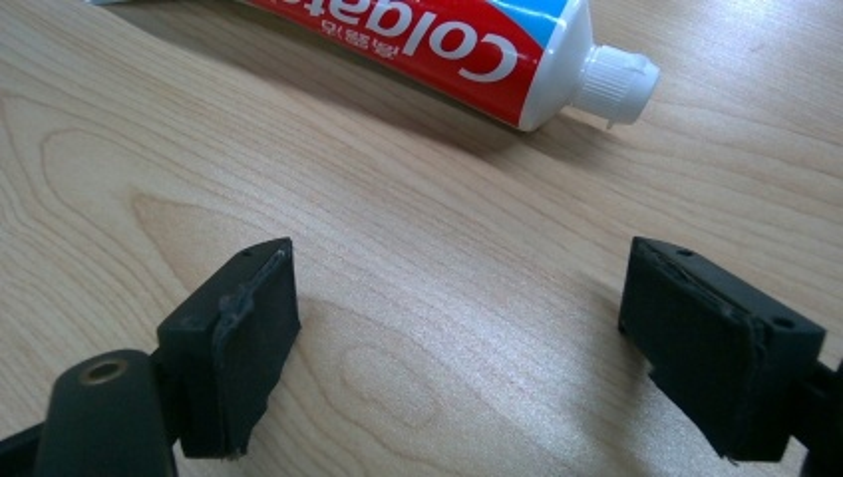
### please estimate depth for the white cap
A: 11.0 cm
B: 6.3 cm
A

### How wide does the white cap measure?
1.7 cm.

